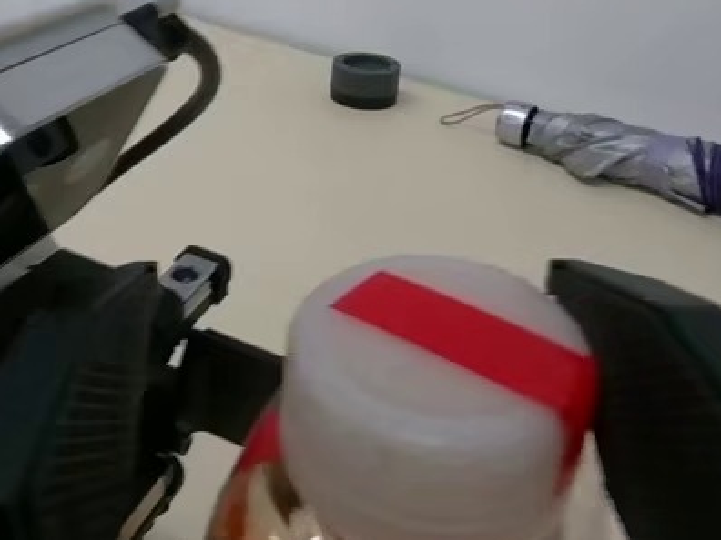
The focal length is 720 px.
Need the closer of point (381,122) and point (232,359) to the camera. point (232,359)
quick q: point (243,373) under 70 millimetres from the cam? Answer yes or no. no
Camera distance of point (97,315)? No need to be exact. about 78 millimetres
